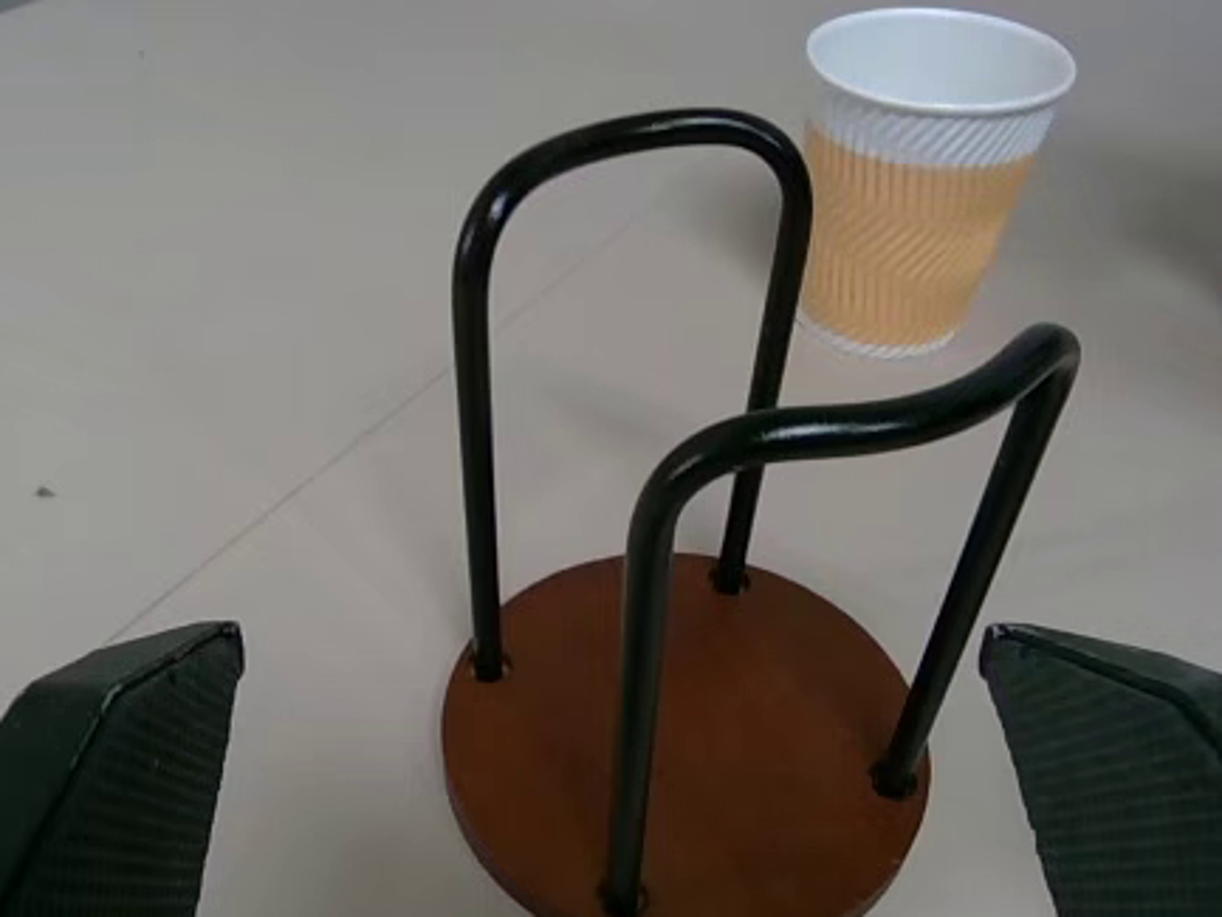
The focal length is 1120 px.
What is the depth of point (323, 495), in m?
0.320
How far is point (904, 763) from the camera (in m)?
0.225
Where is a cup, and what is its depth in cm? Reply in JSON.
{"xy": [929, 125], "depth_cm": 29.6}
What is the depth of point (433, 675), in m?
0.273
